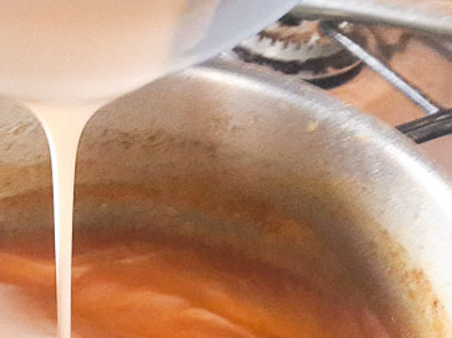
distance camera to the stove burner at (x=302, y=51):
73.3 cm
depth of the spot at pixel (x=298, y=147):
63.2 cm
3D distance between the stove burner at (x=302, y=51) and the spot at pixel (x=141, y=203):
12.4 cm
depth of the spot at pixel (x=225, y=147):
65.6 cm
